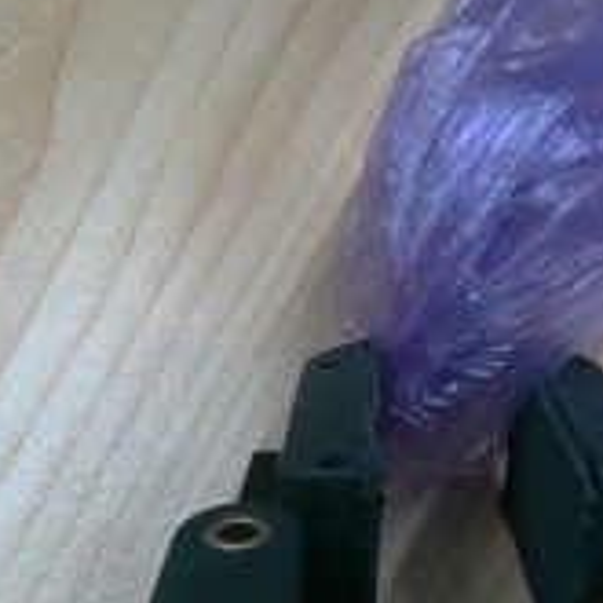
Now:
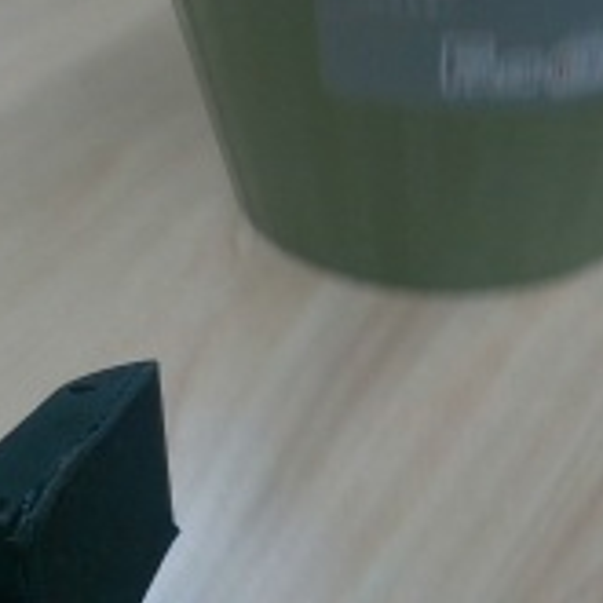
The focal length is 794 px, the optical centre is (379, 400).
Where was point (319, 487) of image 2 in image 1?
[285, 178]
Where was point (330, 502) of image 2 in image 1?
[304, 198]
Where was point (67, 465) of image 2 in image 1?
on the gripper
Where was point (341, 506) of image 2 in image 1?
[321, 203]
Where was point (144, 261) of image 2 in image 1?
out of view
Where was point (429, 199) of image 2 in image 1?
out of view
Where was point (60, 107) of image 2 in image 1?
out of view
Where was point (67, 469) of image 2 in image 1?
on the gripper
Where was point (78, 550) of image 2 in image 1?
on the gripper
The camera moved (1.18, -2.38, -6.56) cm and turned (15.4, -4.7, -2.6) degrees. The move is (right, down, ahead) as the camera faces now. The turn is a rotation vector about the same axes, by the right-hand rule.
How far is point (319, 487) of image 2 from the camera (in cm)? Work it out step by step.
Match in image 1: (285, 178)
Lens distortion: small
With the camera's turn undone = (285, 178) rotated by (-15.4, 4.7, 2.6) degrees = (358, 395)
Disparity in y = 395 - 487 = -92 px
Pixels from centre = 395 - 400 = -5 px
Depth = (focal length × move down - pixels from centre × move ahead) / disparity = (794 × (-2.38) - (-5) × (-6.56)) / (-92) = (-1889.72 - 32.8) / (-92) = -1922.52 / (-92) = 20.9 cm
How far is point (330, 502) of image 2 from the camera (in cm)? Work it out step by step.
Match in image 1: (304, 198)
Lens distortion: small
With the camera's turn undone = (304, 198) rotated by (-15.4, 4.7, 2.6) degrees = (375, 414)
Disparity in y = 414 - 502 = -88 px
Pixels from centre = 414 - 400 = 14 px
Depth = (focal length × move down - pixels from centre × move ahead) / disparity = (794 × (-2.38) - 14 × (-6.56)) / (-88) = (-1889.72 - (-91.84)) / (-88) = -1797.88 / (-88) = 20.4 cm
